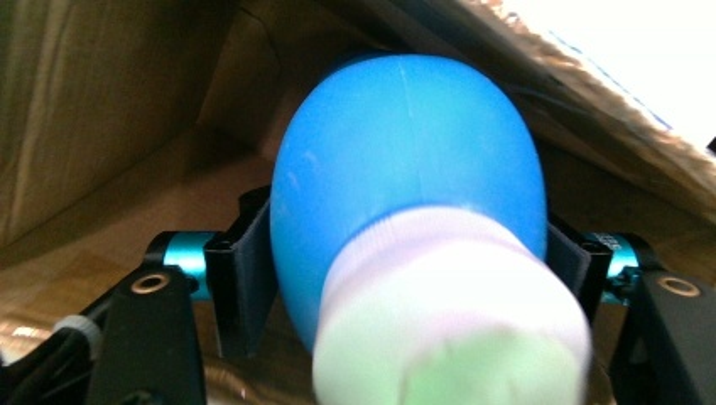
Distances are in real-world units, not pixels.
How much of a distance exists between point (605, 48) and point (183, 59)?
0.757 feet

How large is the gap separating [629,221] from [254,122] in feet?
0.613

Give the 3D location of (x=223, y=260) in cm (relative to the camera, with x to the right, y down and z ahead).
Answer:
(-2.7, 1.2, 7.3)

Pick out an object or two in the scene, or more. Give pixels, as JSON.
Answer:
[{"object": "blue bottle", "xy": [406, 176]}]

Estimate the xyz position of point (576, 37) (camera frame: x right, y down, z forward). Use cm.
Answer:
(12.8, -9.7, 21.3)

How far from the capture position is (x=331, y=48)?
7.98 inches

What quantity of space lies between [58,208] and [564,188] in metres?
0.160

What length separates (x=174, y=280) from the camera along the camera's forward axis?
0.225ft

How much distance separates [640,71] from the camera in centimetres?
22.3

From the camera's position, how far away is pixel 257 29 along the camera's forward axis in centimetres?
19.8

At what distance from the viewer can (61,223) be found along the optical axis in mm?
97

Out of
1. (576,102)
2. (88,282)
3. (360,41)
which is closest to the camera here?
(576,102)

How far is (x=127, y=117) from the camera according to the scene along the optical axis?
4.54 inches

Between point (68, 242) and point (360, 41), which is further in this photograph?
point (360, 41)

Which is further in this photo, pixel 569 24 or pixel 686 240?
pixel 569 24

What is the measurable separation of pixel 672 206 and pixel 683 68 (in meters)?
0.195

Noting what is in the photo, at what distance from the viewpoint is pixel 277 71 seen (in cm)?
20.7

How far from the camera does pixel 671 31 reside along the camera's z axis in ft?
0.704
